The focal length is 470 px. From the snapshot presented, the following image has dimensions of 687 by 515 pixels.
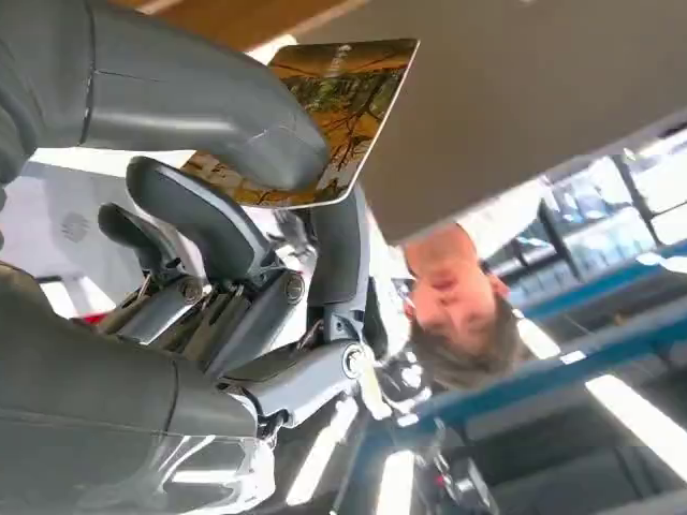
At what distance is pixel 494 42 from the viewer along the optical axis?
1.016 ft

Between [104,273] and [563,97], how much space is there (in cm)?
143.9

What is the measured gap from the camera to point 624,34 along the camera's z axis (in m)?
0.291

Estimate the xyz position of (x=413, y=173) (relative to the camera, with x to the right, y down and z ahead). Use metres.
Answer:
(0.046, -0.055, 0.307)

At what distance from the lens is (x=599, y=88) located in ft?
0.944

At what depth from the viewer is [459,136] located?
304 millimetres

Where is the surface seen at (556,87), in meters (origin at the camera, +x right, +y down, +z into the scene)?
(0.132, -0.106, 0.294)

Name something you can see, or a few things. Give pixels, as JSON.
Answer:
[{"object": "card", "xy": [340, 108]}]

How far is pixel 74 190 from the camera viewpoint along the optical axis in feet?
4.700

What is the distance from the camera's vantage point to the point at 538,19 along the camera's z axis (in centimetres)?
30.6

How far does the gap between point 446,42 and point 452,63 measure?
0.017 metres

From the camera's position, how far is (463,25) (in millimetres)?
317

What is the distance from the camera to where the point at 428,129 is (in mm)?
310

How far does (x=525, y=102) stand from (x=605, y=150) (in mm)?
56

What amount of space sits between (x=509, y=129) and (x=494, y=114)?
1.4cm
